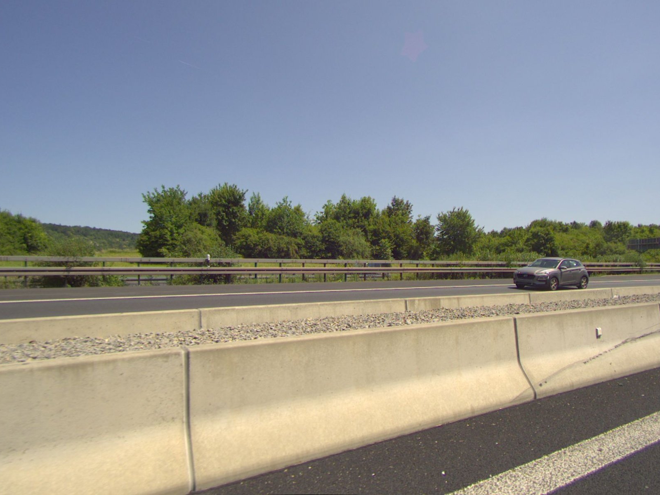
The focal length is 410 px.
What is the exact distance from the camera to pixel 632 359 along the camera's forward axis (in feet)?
18.1

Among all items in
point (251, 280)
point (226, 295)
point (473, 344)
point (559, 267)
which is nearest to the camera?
point (473, 344)

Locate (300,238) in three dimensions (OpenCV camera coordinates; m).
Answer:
(-3.29, -1.03, 45.57)

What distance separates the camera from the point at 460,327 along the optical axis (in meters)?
4.09

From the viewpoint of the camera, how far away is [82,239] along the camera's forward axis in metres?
16.5

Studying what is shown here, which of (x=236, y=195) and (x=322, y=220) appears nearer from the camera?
(x=322, y=220)

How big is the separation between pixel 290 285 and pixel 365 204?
38152mm

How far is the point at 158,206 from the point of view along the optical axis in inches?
1551

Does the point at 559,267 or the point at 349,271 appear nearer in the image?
the point at 559,267

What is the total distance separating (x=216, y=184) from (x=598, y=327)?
5222cm

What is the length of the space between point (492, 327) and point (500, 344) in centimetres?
22

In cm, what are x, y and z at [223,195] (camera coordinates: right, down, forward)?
(-1362, -643, 5142)

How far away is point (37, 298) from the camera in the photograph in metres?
11.2

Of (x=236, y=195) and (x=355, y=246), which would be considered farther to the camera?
(x=236, y=195)

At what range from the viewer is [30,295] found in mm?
11648

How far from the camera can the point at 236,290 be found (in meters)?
14.5

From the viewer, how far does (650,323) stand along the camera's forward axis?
6.26m

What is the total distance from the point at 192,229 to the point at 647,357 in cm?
3953

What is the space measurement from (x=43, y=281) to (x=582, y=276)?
2461 centimetres

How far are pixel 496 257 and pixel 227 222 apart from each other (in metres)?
33.5

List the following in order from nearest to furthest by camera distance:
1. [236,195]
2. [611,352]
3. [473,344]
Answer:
1. [473,344]
2. [611,352]
3. [236,195]

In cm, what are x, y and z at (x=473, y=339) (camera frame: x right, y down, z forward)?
(145, 89, 417)

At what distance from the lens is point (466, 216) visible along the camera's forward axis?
5694 centimetres
